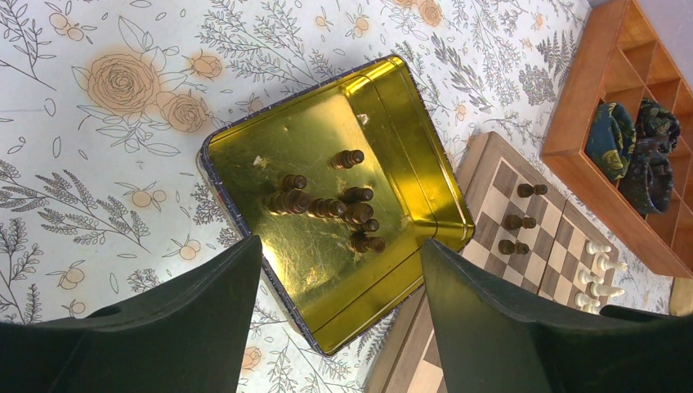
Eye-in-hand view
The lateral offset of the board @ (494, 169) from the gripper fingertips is 6.0 inches to the right.
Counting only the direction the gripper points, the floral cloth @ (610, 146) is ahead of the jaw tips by 8.4 inches.
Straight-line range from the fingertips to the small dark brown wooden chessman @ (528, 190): 11.6 inches.
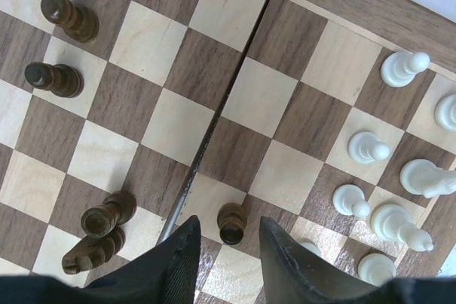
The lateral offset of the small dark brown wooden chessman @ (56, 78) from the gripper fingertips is 3.0 inches to the left.
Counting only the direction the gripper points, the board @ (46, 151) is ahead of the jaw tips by 1.5 inches.
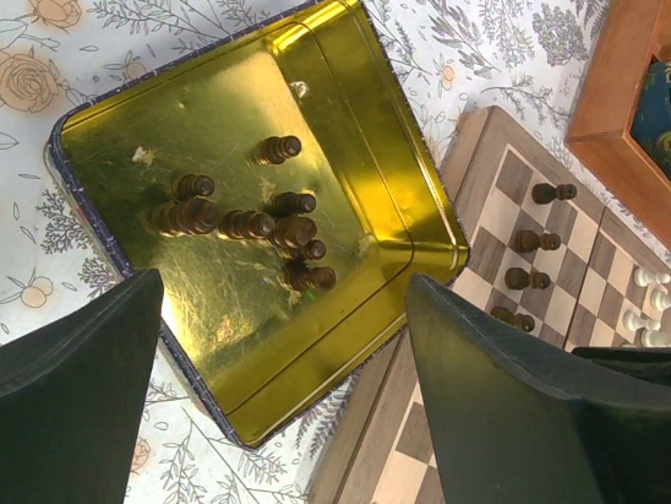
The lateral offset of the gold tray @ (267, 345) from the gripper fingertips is 0.5 inches to the left.
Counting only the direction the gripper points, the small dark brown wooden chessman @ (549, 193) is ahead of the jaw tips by 6.6 inches.
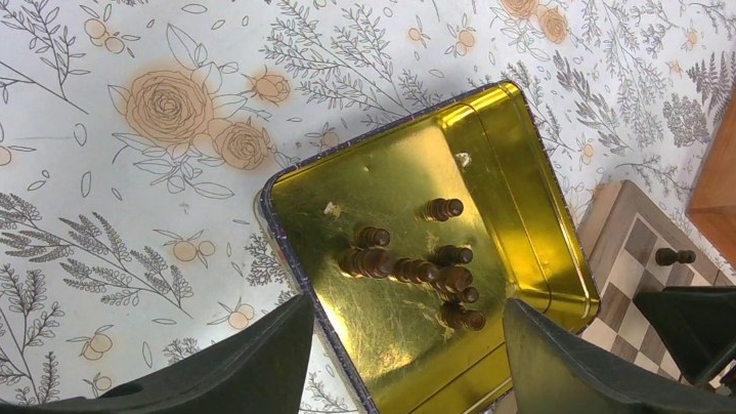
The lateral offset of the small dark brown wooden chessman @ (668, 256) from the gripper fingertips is 8.3 inches to the right.
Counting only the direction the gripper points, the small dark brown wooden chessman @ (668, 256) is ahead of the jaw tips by 5.8 inches.
